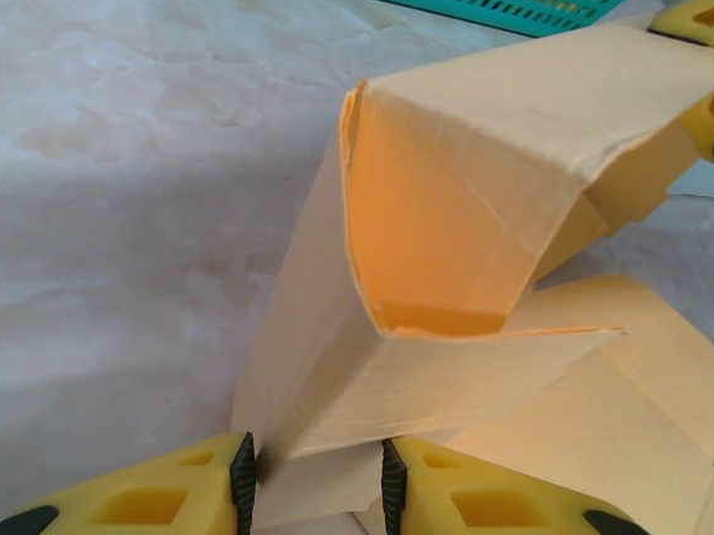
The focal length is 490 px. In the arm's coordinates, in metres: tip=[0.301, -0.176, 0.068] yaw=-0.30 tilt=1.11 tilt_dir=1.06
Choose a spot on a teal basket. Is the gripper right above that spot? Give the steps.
Teal basket: at (527, 6)
Spot straight below the gripper: (320, 459)
Offset right in the picture ≈ 0.167 m
Offset up in the picture ≈ 0.340 m
Picture right, in the arm's axes = (cos(yaw), sin(yaw)) = (cos(-0.30), sin(-0.30)) = (0.955, -0.296)
Picture up, in the arm's axes = (-sin(yaw), cos(yaw)) = (0.296, 0.955)
Move = offset right × picture right + offset up × picture up = 0.167 × (0.955, -0.296) + 0.340 × (0.296, 0.955) = (0.260, 0.275) m
Goal = tip + move = (0.301, -0.176) + (0.260, 0.275) = (0.561, 0.099) m
Distance to move = √(0.260² + 0.275²) = 0.378 m
Lined up (within 0.02 m)? 0.378 ≥ 0.02, so no
